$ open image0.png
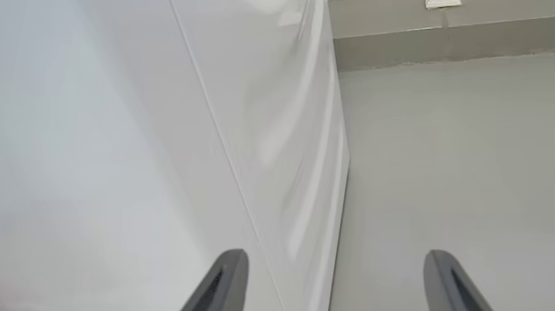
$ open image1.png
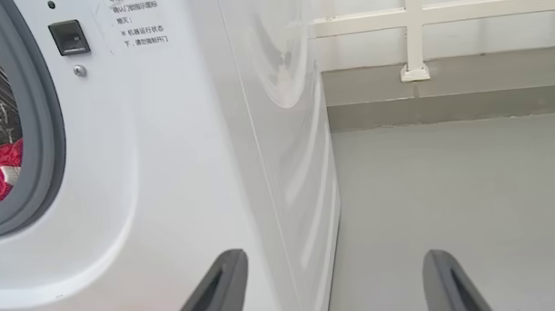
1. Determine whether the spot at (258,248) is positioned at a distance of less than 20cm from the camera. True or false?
False.
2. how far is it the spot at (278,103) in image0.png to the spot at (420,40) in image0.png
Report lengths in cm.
Approximately 65.0cm.
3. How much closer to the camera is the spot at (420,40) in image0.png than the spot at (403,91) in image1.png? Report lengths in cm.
20.1cm.
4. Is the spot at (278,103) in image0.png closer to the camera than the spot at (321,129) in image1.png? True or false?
True.
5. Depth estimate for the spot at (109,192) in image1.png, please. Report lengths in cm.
Approximately 39.3cm.
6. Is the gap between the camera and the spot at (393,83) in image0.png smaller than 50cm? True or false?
False.
